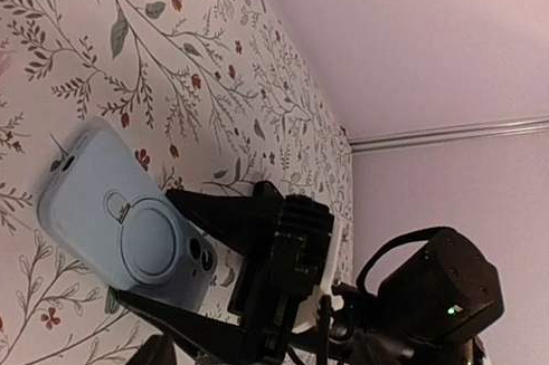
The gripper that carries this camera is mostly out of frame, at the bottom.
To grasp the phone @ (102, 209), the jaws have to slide left.
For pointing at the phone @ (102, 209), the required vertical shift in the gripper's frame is down.
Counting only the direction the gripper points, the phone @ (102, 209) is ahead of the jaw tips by 4.3 in.
